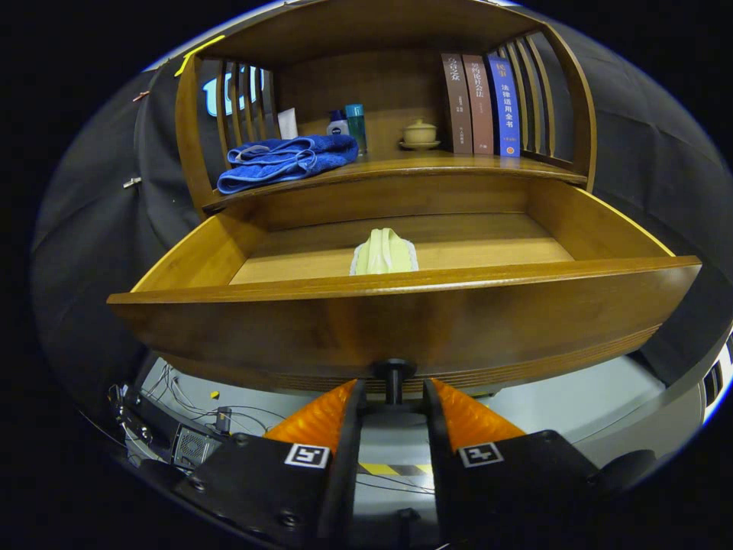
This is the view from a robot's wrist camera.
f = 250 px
### Does the camera see the drawer near (402,325) from a shorter distance than the point at (346,170)? Answer yes or no.
Yes

### Compare the depth of the blue towel near (285,159) and the dark knob near (394,376). Which is farther?
The blue towel

### What's the camera's distance to the point at (418,298)?
3.9 inches

### the teal bottle near (356,126) further than 40 inches from cam
Answer yes or no.
No

### Say the depth of the point at (494,430).
2.7 inches

### Which has more distance from the camera: the small lidded pot near (420,134) or the point at (282,167)?
The small lidded pot near (420,134)

### distance from camera to the point at (222,139)?
11.9 inches

